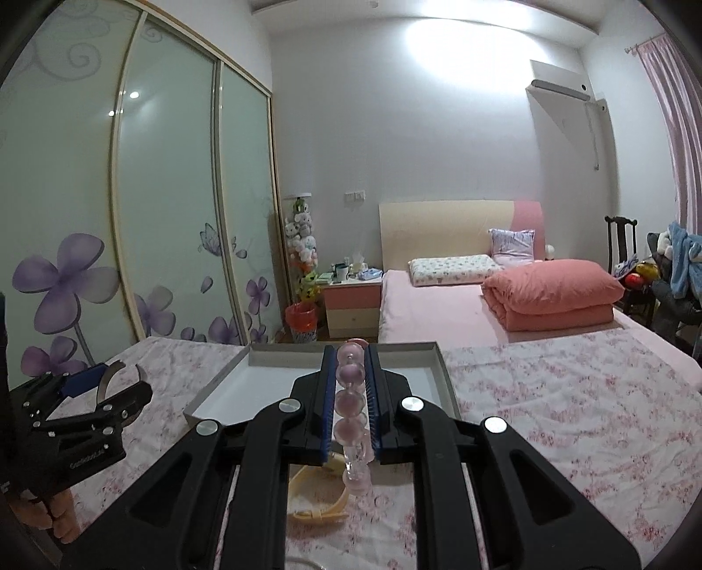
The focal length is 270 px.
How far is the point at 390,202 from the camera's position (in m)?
2.130

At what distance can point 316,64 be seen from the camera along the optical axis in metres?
1.889

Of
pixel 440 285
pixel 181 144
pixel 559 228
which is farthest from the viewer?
pixel 559 228

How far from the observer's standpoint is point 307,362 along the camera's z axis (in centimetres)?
42.8

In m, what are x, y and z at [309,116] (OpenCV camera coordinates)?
(-0.361, -1.478, 2.038)

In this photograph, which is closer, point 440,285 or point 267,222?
point 440,285

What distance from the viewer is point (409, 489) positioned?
191 mm

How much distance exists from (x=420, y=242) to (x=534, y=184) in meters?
1.222

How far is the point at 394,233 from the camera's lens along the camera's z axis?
2123 millimetres

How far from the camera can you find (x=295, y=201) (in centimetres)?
214.2

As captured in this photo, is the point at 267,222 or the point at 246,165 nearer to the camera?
the point at 246,165

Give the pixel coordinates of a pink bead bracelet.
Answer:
[351,402]

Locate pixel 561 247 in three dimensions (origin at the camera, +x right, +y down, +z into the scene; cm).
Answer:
(196.0, -35.0, 193.6)

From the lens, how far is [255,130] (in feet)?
5.969

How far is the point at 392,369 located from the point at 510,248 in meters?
1.942

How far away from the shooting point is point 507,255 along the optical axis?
1.865 m

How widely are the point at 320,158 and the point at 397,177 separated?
670mm

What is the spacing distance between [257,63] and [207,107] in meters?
0.936
